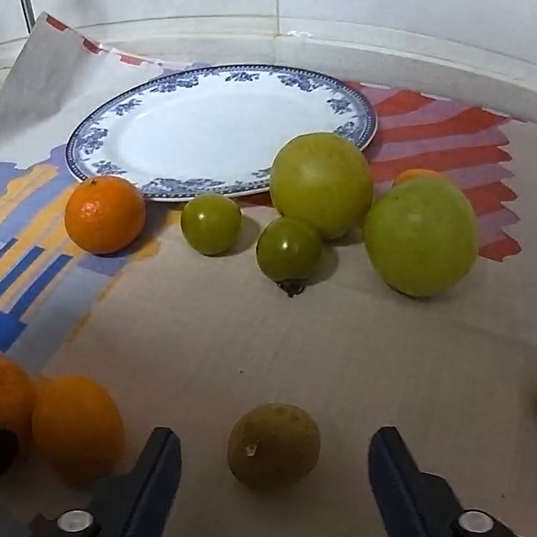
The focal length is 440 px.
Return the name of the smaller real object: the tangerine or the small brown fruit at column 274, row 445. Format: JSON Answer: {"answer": "small brown fruit"}
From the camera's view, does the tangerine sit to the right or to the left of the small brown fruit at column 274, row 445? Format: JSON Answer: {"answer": "left"}
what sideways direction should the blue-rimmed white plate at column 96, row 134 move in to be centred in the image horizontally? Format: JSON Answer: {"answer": "right"}
